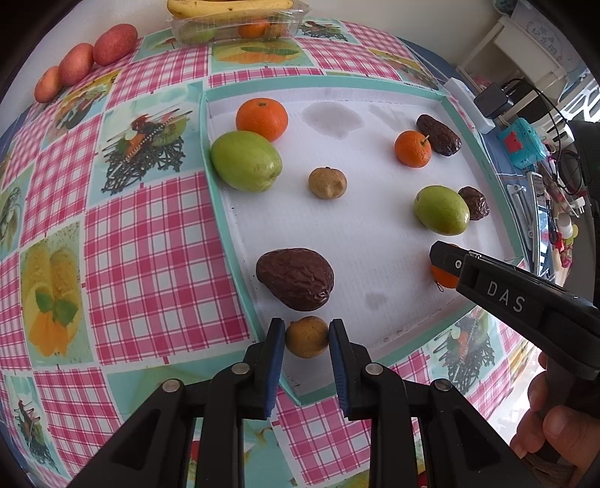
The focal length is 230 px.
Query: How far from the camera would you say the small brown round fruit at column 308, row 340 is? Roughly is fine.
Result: 119 mm.
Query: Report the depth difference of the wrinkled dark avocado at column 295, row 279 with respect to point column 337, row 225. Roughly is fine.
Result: -39 mm.
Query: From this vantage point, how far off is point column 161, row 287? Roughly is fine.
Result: 129 mm.
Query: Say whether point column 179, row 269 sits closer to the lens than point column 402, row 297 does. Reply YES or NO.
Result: YES.
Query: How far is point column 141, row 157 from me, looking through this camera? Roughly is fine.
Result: 140 mm.
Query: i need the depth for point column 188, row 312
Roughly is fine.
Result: 130 mm.
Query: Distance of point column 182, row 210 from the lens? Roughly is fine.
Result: 141 mm.
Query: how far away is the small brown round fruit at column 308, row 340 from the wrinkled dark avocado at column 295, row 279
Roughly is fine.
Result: 33 mm.
